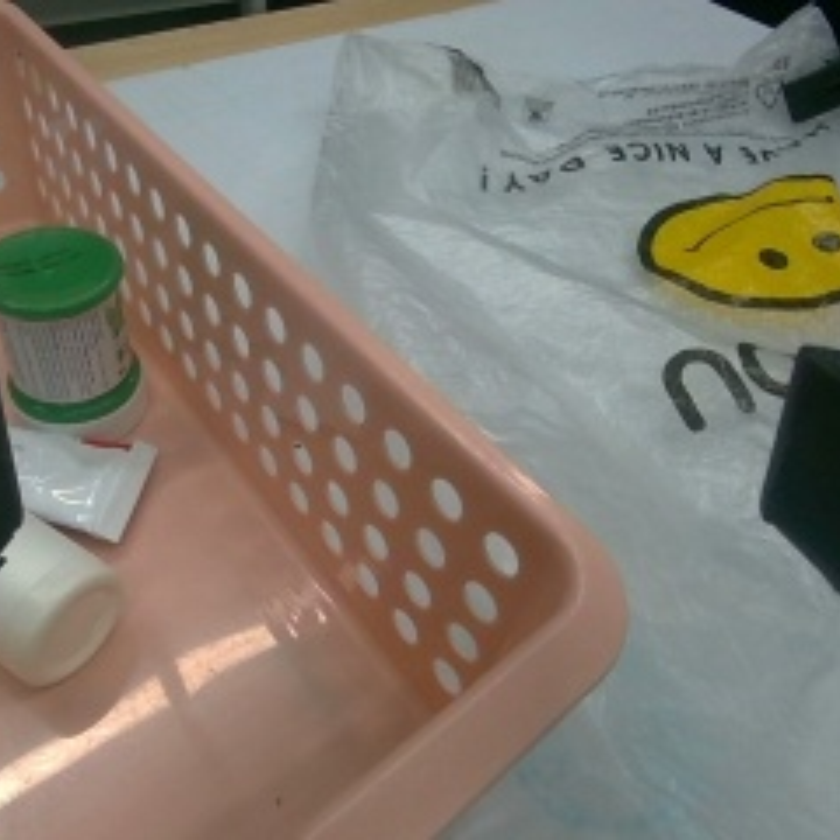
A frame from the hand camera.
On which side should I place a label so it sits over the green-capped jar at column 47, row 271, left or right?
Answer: left
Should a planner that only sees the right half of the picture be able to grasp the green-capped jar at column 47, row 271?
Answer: no
